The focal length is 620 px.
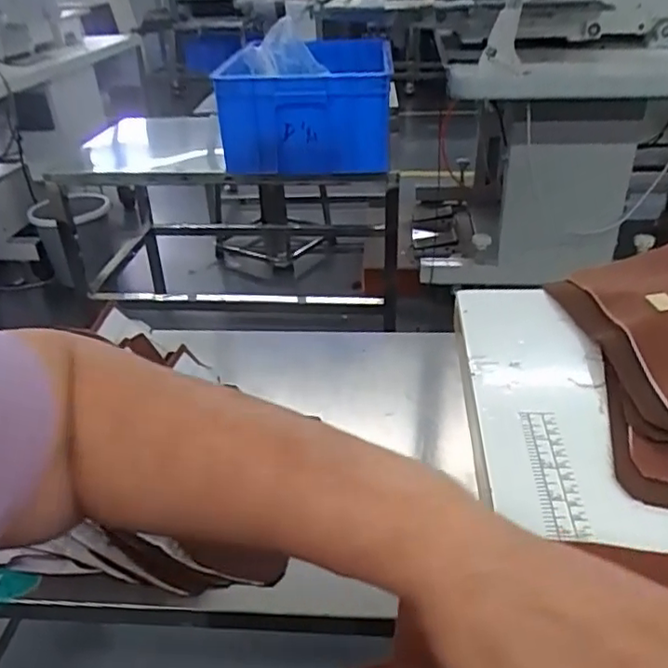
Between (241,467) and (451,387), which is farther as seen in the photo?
(451,387)

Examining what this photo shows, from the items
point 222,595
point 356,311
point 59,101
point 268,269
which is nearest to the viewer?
point 222,595

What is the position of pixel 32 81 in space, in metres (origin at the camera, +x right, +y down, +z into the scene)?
(-0.968, -0.810, 1.988)

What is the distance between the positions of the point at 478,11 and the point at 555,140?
1.366ft

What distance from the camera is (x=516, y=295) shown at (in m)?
0.549

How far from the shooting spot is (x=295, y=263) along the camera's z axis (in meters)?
2.304

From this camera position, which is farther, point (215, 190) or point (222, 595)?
point (215, 190)

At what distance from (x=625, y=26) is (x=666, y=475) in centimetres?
183.8

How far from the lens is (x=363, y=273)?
2148 millimetres

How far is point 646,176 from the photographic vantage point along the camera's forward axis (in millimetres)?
2258

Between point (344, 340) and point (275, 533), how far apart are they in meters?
0.730

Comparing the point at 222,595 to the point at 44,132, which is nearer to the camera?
the point at 222,595

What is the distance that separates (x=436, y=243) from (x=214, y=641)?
1455 mm

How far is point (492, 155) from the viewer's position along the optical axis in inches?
93.52

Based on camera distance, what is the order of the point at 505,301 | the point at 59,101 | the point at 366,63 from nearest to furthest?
the point at 505,301
the point at 366,63
the point at 59,101

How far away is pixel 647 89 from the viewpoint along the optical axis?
1.614 meters

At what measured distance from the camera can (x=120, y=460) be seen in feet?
0.954

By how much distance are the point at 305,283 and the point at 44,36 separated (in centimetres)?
141.0

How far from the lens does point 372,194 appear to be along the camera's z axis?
243.2 cm

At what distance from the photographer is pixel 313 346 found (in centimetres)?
102.1

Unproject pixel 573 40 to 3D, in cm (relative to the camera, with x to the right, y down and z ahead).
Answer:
(70.9, -86.8, 183.5)

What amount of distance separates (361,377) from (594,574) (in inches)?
30.59

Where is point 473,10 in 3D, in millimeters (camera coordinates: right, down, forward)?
(387, -900, 1726)
